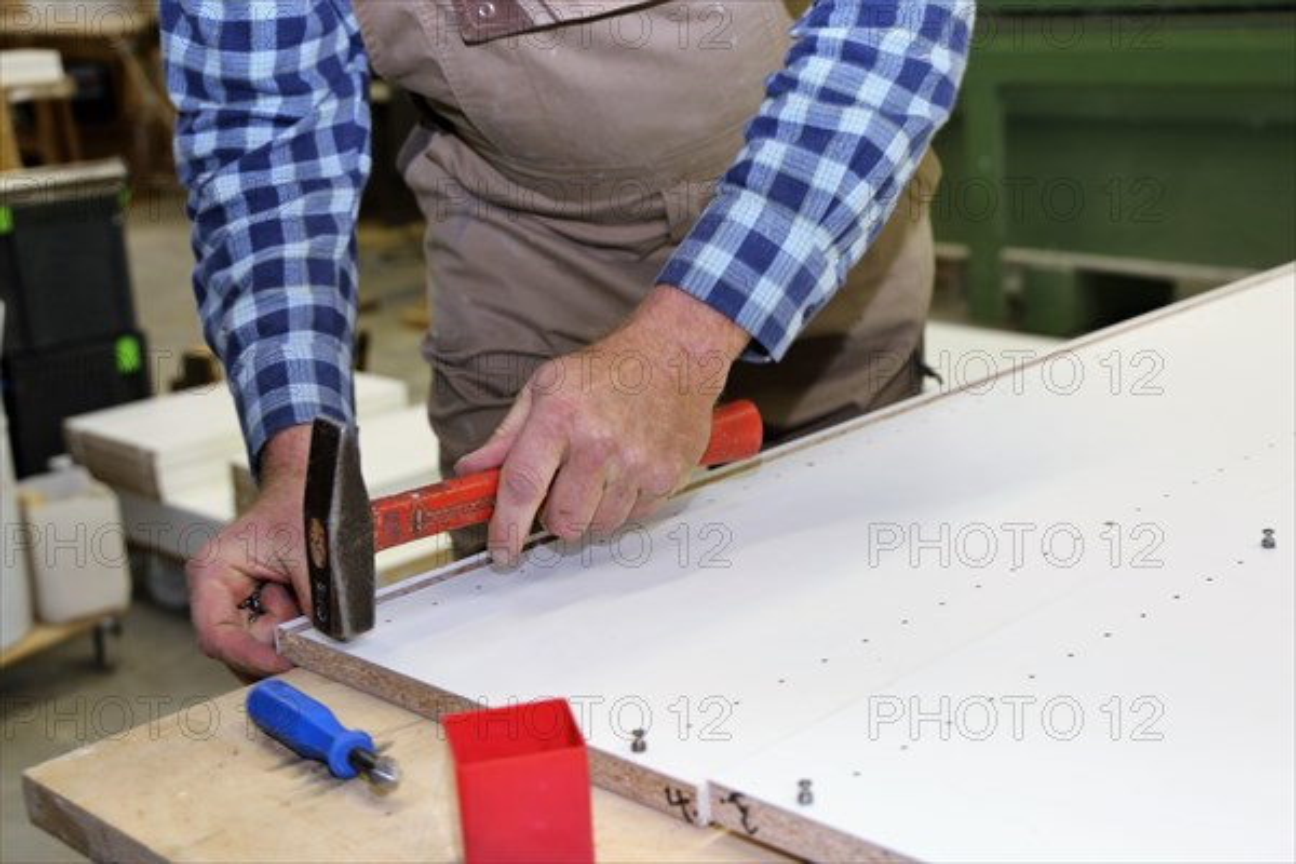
A string stretched from the red hammer handle located at <484, 487> to the blue screwdriver located at <318, 733> would measure 0.24 m.
Between the spot at <264, 284> and the hammer located at <417, 513>, the one closer to the camera is the hammer located at <417, 513>.
Of the blue screwdriver located at <318, 733> and the spot at <247, 590>, the camera is closer to the blue screwdriver located at <318, 733>.
The red hammer handle located at <484, 487> lies at roughly 1.49 m from the camera.
Comparing the spot at <469, 3> and the spot at <448, 618>, the smaller distance from the camera belongs to the spot at <448, 618>.
The Euclidean distance from the spot at <448, 618> to the hammer located at <417, 513> measures 0.07 m.
Going straight from the spot at <469, 3> to the spot at <247, 590> covers 0.48 m.
